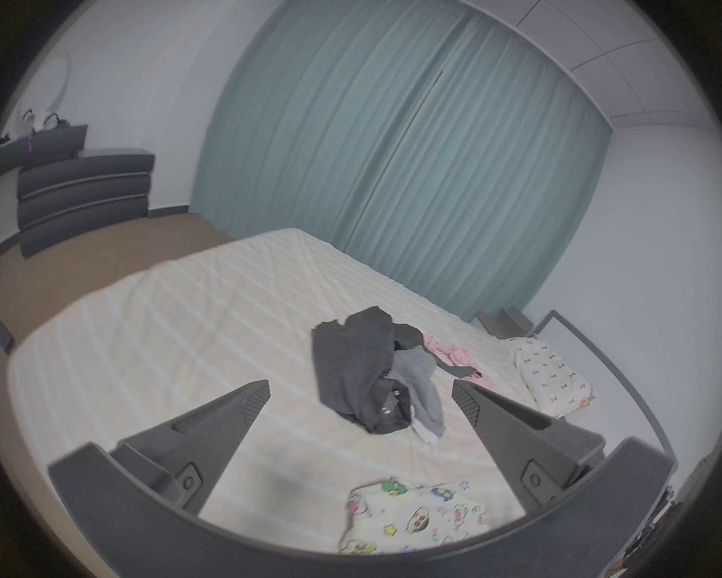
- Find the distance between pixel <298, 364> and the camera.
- Around 41.8 centimeters.
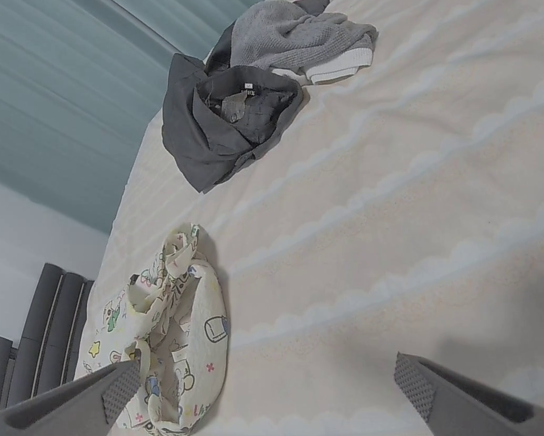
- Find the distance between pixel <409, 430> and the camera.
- Around 11.4 centimeters.
